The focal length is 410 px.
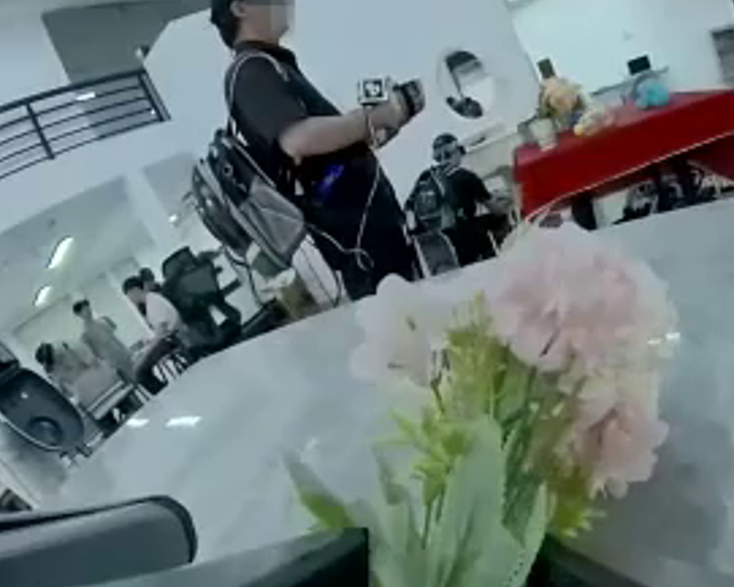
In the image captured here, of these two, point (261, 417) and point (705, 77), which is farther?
point (705, 77)

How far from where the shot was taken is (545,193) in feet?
3.637

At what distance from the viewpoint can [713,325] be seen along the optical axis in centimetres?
19.9

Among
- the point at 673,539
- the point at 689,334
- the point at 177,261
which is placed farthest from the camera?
the point at 177,261

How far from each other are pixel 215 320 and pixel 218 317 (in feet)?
0.111

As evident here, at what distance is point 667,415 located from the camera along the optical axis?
0.166 m

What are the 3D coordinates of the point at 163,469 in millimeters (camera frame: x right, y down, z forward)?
(-252, 206, 456)

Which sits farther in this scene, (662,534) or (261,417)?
(261,417)

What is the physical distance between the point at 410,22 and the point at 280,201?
2.737 m

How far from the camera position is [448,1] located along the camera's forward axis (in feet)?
9.271

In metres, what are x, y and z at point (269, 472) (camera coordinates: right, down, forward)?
(-0.086, 0.149, 0.328)

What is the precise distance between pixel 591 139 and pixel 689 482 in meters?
1.152

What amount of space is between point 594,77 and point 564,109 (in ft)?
12.673

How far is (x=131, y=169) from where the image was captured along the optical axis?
4.384 metres

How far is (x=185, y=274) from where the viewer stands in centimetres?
317.4

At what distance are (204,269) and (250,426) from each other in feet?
10.240

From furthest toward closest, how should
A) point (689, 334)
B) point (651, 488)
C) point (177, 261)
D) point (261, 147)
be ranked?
point (177, 261) > point (261, 147) > point (689, 334) > point (651, 488)

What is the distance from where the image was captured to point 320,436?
33.7 centimetres

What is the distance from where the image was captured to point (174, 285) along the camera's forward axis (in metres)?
3.098

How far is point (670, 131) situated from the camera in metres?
0.922

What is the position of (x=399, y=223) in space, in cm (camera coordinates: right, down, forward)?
(9.5, -21.2, 122.4)

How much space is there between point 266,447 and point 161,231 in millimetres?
4826
